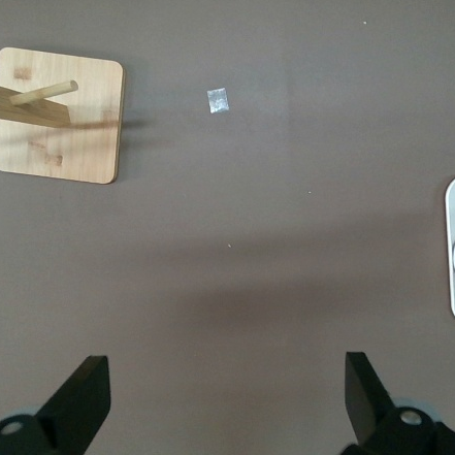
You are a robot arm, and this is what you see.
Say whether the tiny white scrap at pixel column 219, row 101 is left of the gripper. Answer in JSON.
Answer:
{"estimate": true}
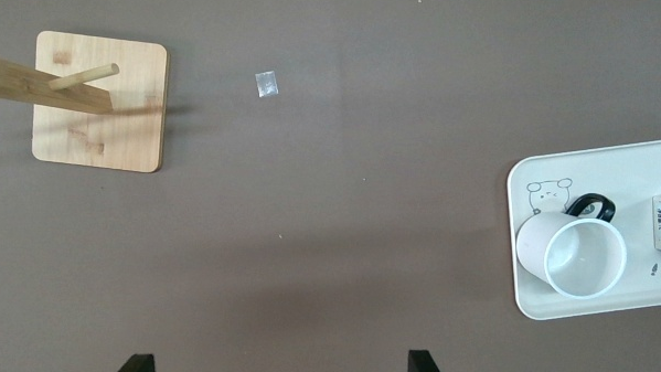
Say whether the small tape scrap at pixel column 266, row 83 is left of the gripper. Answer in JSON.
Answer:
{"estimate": true}
